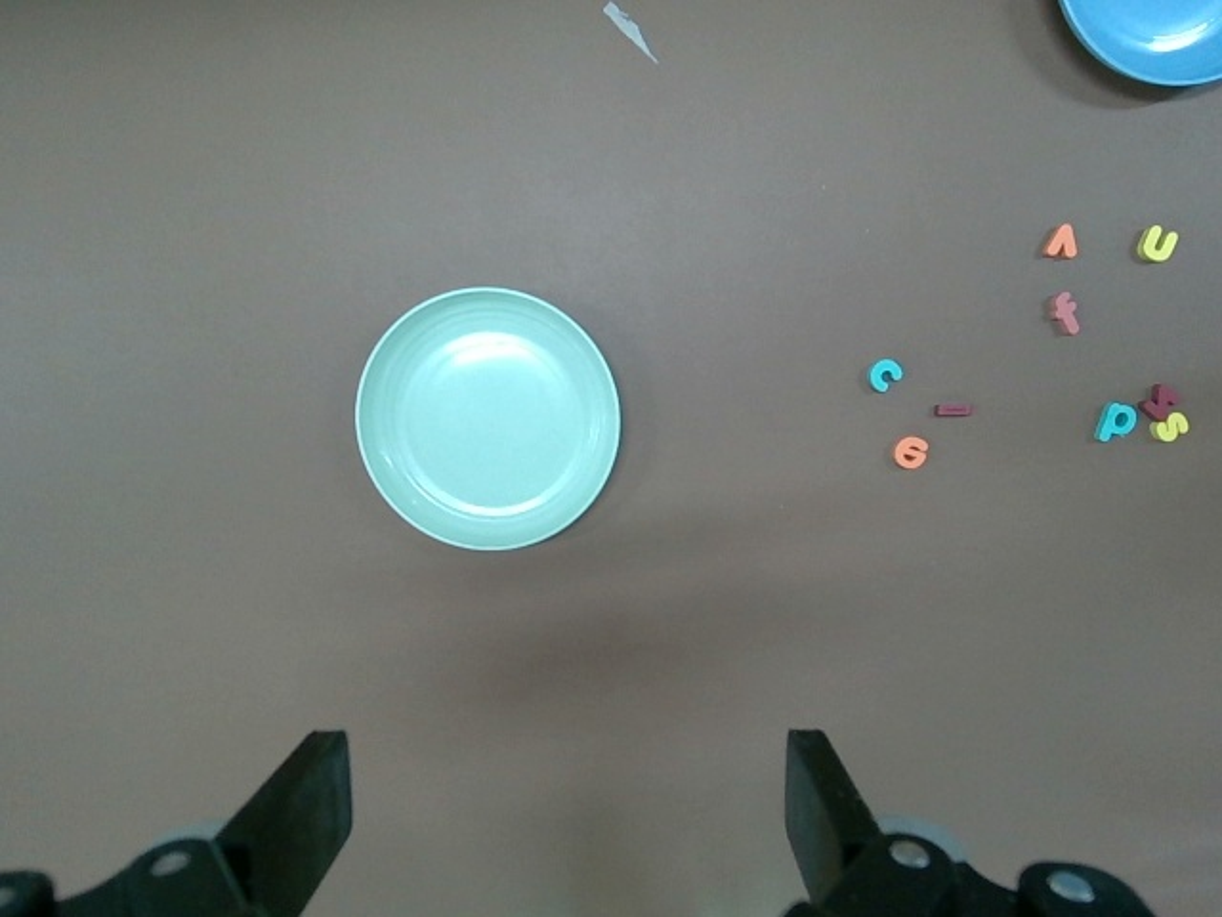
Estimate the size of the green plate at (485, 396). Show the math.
Real size ≈ 19.7 cm
Edge pixels: (356, 419), (619, 419)
Size in pixels = 619 - 356 = 263 px
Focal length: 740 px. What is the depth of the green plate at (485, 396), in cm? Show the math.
Distance from the camera = focal length · real size / size in pixels = 740 · 19.7 / 263 = 55.4 cm
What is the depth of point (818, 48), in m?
0.545
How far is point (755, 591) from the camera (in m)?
0.601
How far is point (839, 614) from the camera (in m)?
0.606
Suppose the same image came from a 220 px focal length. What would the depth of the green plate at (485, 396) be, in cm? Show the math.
Distance from the camera = focal length · real size / size in pixels = 220 · 19.7 / 263 = 16.5 cm
